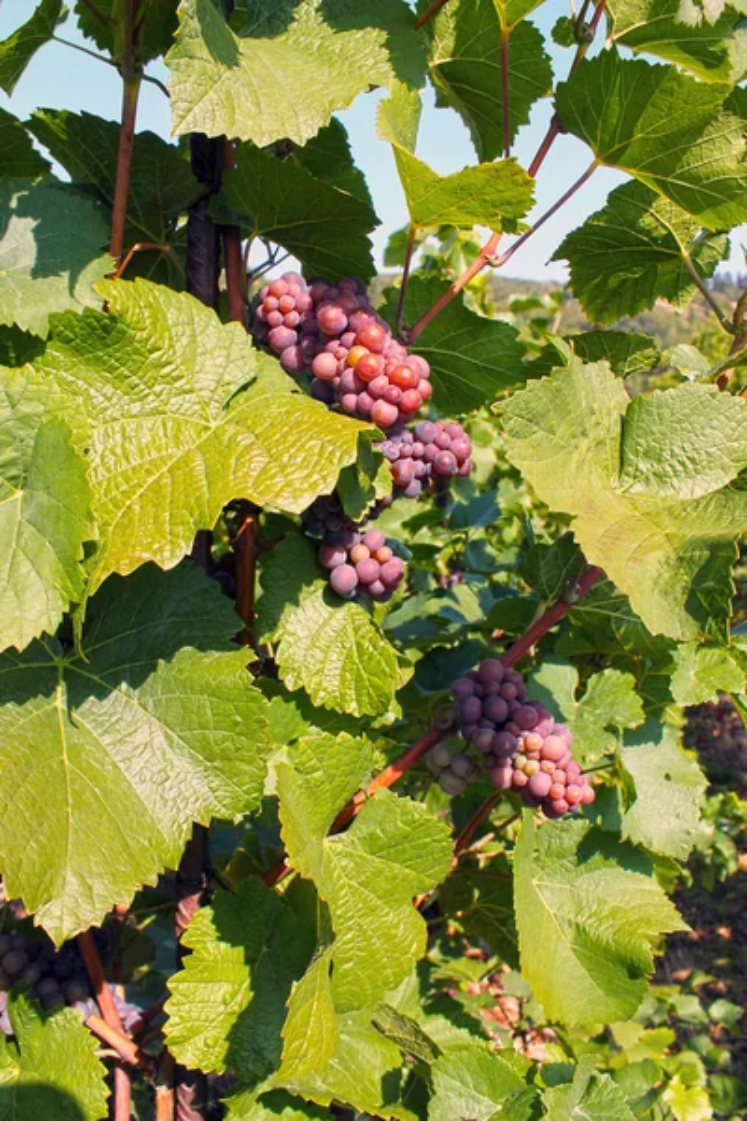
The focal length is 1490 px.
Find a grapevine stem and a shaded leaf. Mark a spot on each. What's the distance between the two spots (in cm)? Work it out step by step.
Grapevine stem: pixel (437, 731), depth ≈ 84.6 cm
Shaded leaf: pixel (585, 923), depth ≈ 87.3 cm
Offset across the image ≈ 14.5 cm
Depth offset = 87.3 - 84.6 = 2.7 cm
Distance = sqrt(offset across the image^2 + depth offset^2) = sqrt(14.5^2 + 2.7^2) = 14.7 cm
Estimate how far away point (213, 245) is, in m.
0.80
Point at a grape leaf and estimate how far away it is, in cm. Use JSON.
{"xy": [185, 423], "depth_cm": 72.4}
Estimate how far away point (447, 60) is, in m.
0.81
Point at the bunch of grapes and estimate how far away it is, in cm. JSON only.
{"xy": [342, 348], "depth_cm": 72.9}
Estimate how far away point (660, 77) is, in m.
0.74
